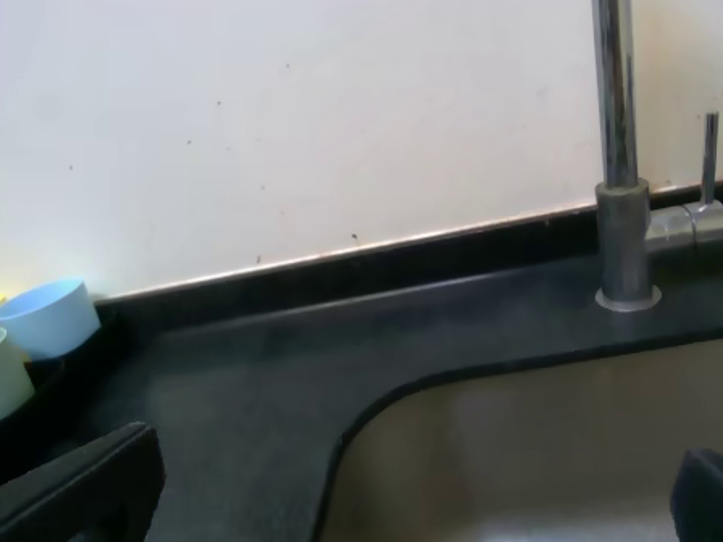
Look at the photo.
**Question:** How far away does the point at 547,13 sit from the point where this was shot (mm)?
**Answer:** 405 millimeters, roughly.

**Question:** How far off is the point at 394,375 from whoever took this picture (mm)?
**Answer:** Around 394 millimeters.

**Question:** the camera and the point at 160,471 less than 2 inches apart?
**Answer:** no

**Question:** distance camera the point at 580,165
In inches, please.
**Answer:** About 18 inches from the camera.

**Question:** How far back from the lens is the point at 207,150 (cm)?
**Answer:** Around 49 centimeters.

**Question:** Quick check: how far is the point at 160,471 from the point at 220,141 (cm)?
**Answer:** It's about 42 centimeters.

